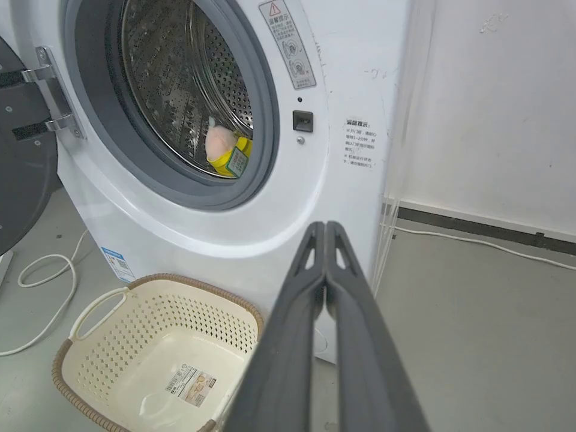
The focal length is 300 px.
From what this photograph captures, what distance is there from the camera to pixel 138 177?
0.515 m

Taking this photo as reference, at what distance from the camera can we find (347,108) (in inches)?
10.51

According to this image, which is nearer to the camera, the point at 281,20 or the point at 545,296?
the point at 281,20

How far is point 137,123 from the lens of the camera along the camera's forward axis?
1.746ft

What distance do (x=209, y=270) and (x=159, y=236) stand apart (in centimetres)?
11.1

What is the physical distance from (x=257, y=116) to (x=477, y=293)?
67.5cm

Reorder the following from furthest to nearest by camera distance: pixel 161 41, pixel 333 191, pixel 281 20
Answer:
pixel 161 41
pixel 333 191
pixel 281 20

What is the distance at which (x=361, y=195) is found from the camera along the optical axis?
0.311m

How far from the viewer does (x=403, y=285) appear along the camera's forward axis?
0.717 m

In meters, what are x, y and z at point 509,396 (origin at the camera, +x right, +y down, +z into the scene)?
(0.408, 0.336, 0.493)

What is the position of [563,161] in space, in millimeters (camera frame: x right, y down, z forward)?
(654, -130, 621)

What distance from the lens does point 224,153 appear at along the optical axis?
53.3cm

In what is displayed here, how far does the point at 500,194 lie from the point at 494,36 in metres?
0.386

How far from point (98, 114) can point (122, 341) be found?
415 mm

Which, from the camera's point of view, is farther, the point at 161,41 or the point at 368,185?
the point at 161,41

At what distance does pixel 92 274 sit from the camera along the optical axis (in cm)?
84.2

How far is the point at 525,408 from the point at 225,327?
578 mm

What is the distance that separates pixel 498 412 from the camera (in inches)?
18.77

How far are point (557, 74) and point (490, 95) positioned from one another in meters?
0.130

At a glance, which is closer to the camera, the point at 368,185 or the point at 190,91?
the point at 368,185

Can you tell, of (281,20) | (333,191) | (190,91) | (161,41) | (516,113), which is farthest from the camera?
(516,113)

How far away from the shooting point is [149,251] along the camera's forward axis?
0.605m

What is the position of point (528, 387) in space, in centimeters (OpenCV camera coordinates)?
(45.4, 32.6, 49.9)
